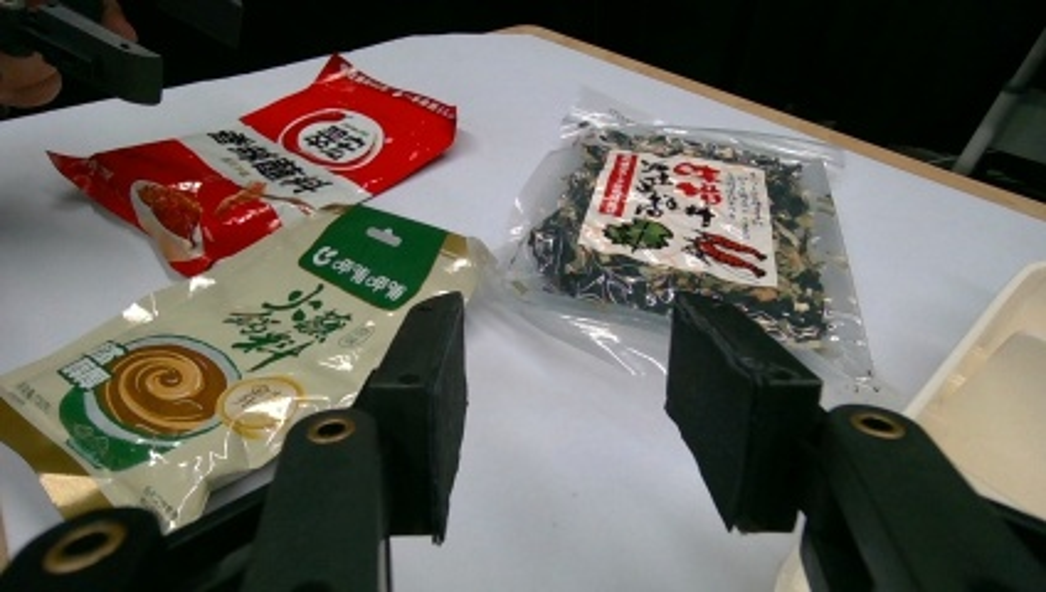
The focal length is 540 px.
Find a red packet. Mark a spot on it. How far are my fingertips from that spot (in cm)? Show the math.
Where the fingertips would meet: at (564, 327), depth ≈ 11.2 cm
Red packet: at (213, 188), depth ≈ 30.4 cm
Ahead = object depth − fingertip depth = 30.4 − 11.2 = 19.2 cm
Right of the fingertips ≈ -18.5 cm
Down from the fingertips ≈ -6.8 cm
Distance = √(ahead² + right² + down²) = √(19.2² + (-18.5)² + (-6.8)²) = 27.5 cm
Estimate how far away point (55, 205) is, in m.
0.32
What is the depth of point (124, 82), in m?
0.21
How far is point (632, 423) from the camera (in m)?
0.21
